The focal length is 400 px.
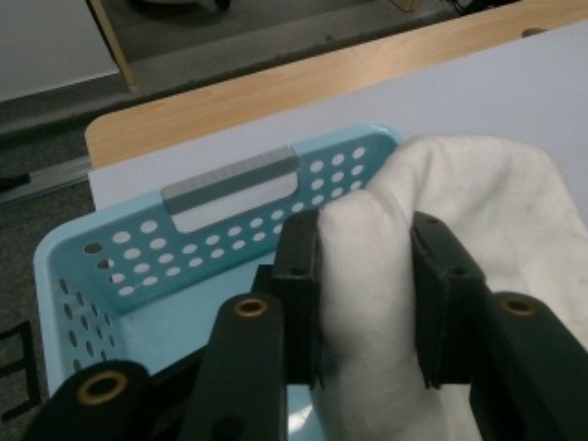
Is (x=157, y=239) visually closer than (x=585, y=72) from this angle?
Yes

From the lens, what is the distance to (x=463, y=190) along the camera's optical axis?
0.113 m

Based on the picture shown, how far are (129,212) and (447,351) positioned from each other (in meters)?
0.187

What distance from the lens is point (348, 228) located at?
0.091 m

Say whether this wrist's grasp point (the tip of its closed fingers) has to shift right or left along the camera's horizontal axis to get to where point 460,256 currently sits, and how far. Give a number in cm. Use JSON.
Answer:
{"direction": "right", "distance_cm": 1.7}

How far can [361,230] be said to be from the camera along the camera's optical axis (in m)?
0.091

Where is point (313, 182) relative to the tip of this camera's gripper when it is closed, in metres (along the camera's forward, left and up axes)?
(0.149, 0.004, 0.032)

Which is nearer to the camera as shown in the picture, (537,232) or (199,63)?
(537,232)

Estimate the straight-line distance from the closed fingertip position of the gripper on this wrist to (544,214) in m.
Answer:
0.071

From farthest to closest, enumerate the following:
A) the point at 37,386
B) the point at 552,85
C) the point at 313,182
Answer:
the point at 37,386, the point at 552,85, the point at 313,182

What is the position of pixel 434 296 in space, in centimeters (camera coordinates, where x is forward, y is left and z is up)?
(7.8, -2.8, -1.5)

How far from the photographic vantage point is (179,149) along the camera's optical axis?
0.354 m

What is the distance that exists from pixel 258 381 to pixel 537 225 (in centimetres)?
11.7

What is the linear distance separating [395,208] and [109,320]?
215 mm

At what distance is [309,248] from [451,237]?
0.104ft

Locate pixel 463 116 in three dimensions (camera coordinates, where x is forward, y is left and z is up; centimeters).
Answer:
(37.8, -16.6, 10.1)

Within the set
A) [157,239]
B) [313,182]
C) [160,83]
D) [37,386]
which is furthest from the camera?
[160,83]

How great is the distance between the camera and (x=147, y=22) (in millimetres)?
1579

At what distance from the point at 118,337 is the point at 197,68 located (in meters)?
1.327

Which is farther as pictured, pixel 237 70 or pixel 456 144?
pixel 237 70

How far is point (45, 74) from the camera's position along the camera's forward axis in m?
1.213

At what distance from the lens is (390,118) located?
0.378 meters

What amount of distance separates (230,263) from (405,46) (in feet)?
1.183

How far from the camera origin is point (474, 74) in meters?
0.416

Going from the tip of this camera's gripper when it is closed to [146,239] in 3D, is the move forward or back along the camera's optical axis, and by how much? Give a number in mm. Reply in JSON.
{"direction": "forward", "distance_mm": 122}

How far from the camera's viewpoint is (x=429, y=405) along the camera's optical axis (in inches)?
3.74

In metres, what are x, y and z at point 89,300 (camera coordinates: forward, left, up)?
(0.231, 0.115, -0.045)
